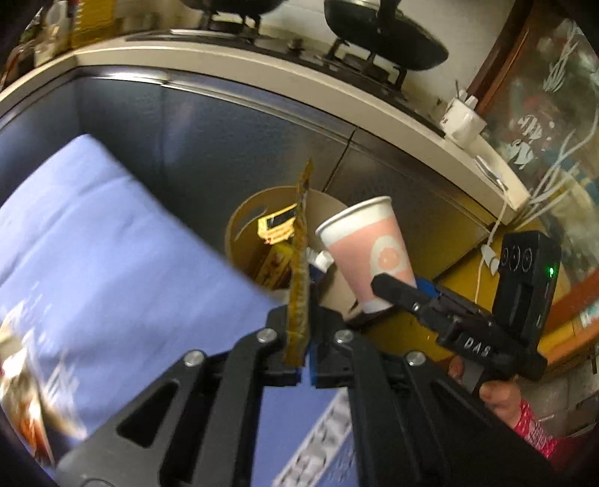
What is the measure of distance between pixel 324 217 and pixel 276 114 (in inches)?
7.32

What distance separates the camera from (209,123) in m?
0.363

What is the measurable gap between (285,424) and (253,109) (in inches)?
16.32

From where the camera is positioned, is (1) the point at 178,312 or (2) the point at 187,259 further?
(2) the point at 187,259

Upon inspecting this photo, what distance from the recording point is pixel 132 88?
0.313 meters

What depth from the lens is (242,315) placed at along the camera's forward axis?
168 millimetres

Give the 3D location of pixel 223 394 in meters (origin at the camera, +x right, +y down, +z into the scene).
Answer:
(-0.022, 0.044, 0.052)

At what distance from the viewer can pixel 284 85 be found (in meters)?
0.289

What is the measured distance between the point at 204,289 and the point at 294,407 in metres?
0.119

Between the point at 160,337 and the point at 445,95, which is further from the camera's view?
the point at 445,95

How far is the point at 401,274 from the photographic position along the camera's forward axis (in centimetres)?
17.8

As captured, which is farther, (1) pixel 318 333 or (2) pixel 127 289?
(2) pixel 127 289

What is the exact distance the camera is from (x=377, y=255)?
174mm

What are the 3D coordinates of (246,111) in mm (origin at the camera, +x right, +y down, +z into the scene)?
(-93, -213, 338)

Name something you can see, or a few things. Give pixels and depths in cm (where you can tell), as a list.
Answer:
- round tan trash bin [247, 225]: 31.8 cm
- red patterned sleeve [524, 420]
- yellow snack wrapper [300, 277]
- pale counter [262, 71]: 27.6 cm
- cup [369, 255]

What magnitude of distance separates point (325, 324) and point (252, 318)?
0.318 feet

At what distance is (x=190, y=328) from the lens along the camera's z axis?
14.7cm

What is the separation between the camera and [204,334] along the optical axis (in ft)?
0.492
